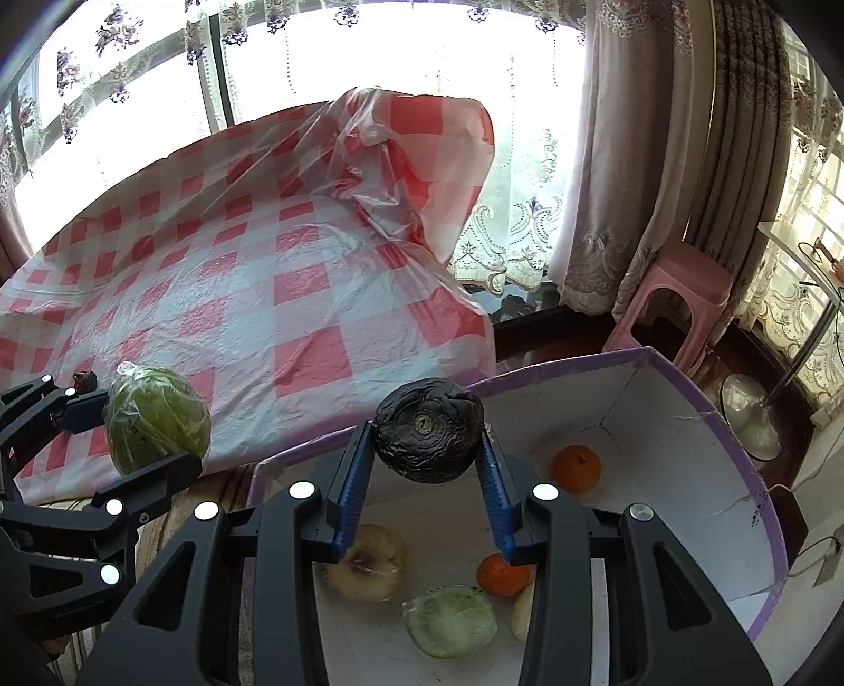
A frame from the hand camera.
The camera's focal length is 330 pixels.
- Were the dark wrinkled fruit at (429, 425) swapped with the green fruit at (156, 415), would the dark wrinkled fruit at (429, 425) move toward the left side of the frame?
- yes
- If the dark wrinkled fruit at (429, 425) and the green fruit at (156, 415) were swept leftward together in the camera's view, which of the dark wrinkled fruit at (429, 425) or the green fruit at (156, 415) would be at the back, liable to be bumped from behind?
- the dark wrinkled fruit
